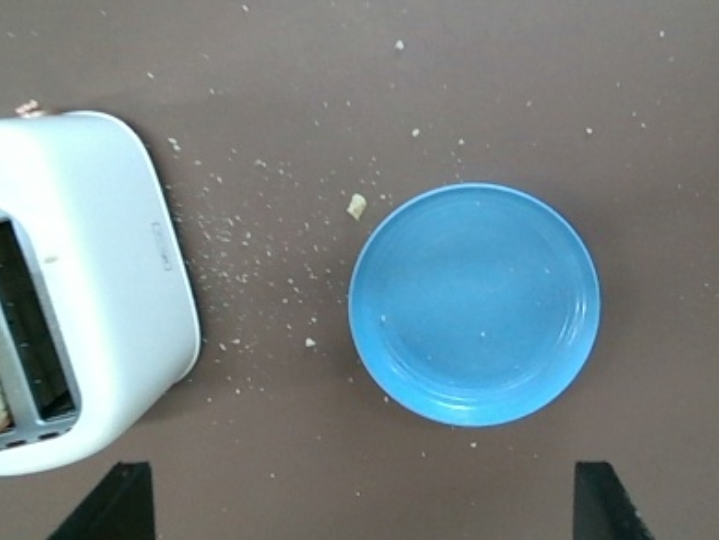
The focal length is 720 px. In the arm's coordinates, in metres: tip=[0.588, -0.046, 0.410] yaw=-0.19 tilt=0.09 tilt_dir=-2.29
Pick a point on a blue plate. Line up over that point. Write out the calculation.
Blue plate: at (476, 295)
Where the gripper would land: (423, 201)
Error right in the picture ≈ 0.042 m
Error up in the picture ≈ -0.080 m
Picture right, in the arm's axes = (cos(yaw), sin(yaw)) = (cos(-0.19), sin(-0.19)) = (0.982, -0.189)
Picture up, in the arm's axes = (-sin(yaw), cos(yaw)) = (0.189, 0.982)
Move = error right × picture right + error up × picture up = 0.042 × (0.982, -0.189) + (-0.080) × (0.189, 0.982) = (0.026, -0.086) m
Target = tip + move = (0.588, -0.046) + (0.026, -0.086) = (0.614, -0.132) m
Distance to move = √(0.026² + (-0.086)²) = 0.090 m
Lined up already (within 0.02 m)? 0.090 ≥ 0.02, so no
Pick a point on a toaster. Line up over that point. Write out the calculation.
Toaster: at (47, 207)
Where the gripper would land: (423, 201)
Error right in the picture ≈ -0.218 m
Error up in the picture ≈ 0.022 m
Picture right, in the arm's axes = (cos(yaw), sin(yaw)) = (cos(-0.19), sin(-0.19)) = (0.982, -0.189)
Picture up, in the arm's axes = (-sin(yaw), cos(yaw)) = (0.189, 0.982)
Move = error right × picture right + error up × picture up = -0.218 × (0.982, -0.189) + 0.022 × (0.189, 0.982) = (-0.210, 0.063) m
Target = tip + move = (0.588, -0.046) + (-0.210, 0.063) = (0.378, 0.017) m
Distance to move = √((-0.210)² + 0.063²) = 0.219 m
Lined up already (within 0.02 m)? 0.219 ≥ 0.02, so no
